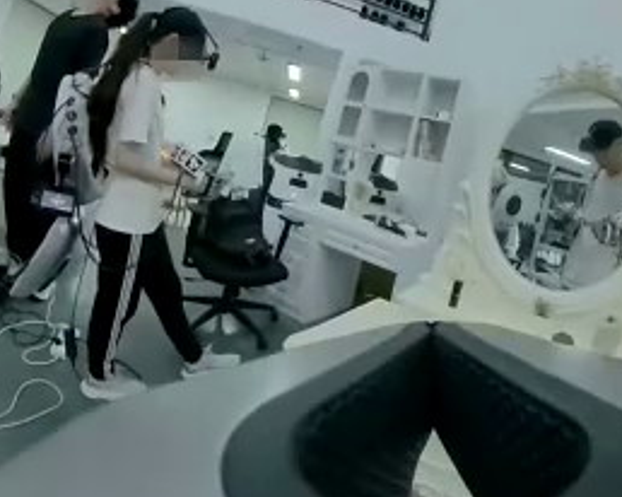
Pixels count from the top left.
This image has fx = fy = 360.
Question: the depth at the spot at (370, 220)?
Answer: roughly 8.7 feet

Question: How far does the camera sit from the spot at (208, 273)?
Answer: roughly 6.8 feet

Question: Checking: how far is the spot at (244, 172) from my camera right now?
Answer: roughly 7.6 feet

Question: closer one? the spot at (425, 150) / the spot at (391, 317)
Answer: the spot at (391, 317)

